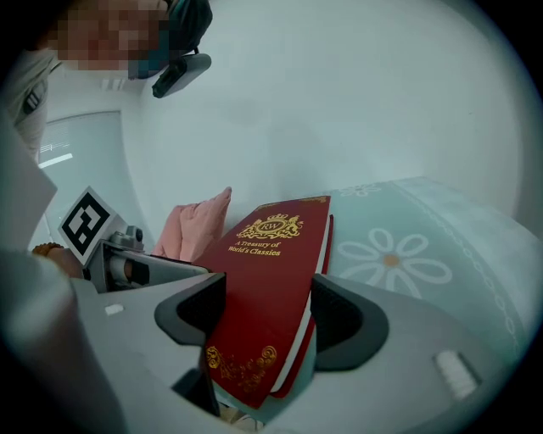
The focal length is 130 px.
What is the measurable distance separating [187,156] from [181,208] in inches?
15.71

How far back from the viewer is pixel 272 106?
19.68 inches

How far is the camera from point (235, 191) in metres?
0.751

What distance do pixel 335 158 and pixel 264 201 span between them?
40.8 cm

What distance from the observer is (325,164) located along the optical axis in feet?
1.672

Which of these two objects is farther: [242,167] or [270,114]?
[242,167]

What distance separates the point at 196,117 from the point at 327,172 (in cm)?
92.5

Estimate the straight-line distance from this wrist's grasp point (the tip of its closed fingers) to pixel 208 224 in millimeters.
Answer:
360

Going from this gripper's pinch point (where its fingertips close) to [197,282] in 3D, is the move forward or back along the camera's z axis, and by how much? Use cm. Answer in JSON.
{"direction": "back", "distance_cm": 4.3}

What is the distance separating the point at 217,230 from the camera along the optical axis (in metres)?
0.407

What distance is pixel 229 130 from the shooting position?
63.6cm

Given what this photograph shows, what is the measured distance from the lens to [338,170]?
0.497 metres

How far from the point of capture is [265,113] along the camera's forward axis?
52.6 cm

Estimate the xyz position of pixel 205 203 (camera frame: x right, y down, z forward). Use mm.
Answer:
(-344, -57, 641)

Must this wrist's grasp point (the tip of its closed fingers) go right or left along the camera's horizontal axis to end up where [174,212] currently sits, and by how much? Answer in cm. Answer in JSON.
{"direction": "left", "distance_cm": 68.2}

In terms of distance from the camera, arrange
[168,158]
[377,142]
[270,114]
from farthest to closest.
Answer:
[168,158] → [270,114] → [377,142]

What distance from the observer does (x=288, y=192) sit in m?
0.626

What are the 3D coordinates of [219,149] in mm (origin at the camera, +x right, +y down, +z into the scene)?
(-312, -395, 710)

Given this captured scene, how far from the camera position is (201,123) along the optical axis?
2.273 feet

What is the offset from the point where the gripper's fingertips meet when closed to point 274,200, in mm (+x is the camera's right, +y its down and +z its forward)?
(30, -122, 558)

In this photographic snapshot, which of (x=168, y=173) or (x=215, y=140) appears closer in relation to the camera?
(x=215, y=140)

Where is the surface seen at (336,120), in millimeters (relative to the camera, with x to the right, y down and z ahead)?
(273, -383, 423)

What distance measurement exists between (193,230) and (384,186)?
919 millimetres

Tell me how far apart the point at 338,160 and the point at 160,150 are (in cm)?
144.7

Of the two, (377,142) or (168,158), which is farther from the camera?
(168,158)

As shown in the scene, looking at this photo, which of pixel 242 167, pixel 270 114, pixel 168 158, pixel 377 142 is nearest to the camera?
pixel 377 142

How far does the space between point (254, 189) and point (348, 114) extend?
1.871ft
